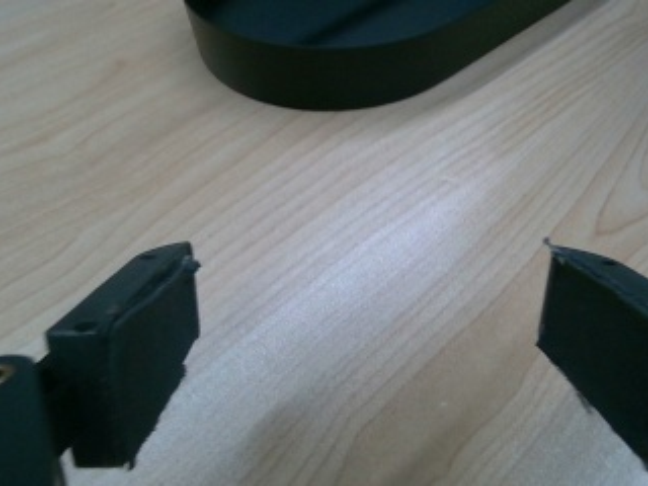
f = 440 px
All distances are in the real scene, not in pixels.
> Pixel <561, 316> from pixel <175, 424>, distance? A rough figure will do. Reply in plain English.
Estimated: 10 cm.
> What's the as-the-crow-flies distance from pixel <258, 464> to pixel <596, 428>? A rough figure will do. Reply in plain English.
That's roughly 9 cm.
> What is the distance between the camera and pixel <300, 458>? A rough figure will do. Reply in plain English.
Roughly 12 cm.
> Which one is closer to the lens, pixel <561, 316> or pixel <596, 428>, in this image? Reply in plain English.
Closer: pixel <561, 316>
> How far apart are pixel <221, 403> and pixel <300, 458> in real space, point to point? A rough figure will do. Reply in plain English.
Close to 3 cm.
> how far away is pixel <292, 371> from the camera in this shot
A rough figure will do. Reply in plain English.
I'd say 13 cm.
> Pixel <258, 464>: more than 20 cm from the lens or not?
no
